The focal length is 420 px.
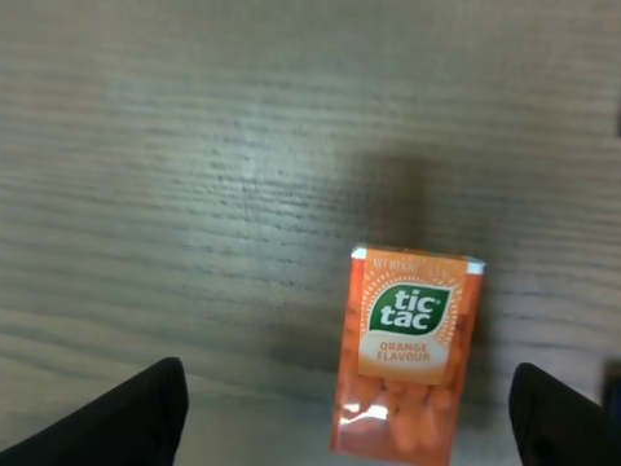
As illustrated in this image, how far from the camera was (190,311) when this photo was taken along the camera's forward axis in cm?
13.9

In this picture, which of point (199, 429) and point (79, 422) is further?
point (199, 429)

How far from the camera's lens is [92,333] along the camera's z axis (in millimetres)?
142

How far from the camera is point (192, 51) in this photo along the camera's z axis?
13.3 cm

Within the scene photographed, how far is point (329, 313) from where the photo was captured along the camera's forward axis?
0.135 metres

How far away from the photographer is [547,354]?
0.131 meters

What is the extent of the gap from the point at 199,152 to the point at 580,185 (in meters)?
0.121

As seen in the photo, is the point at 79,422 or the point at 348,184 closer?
the point at 79,422

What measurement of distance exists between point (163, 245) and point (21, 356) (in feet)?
0.200

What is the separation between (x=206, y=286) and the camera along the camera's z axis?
13.8 cm

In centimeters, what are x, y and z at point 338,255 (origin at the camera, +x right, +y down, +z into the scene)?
(0.9, 0.7, 13.4)

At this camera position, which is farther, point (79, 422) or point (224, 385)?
point (224, 385)

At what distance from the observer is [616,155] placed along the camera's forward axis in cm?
12.5

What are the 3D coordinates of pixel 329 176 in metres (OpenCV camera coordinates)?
(0.006, -0.018, 0.133)

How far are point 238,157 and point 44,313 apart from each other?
8.2 cm

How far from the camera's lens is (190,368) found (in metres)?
0.140

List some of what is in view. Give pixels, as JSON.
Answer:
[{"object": "orange candy box", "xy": [406, 350]}]

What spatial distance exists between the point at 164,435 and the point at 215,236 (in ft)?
0.200
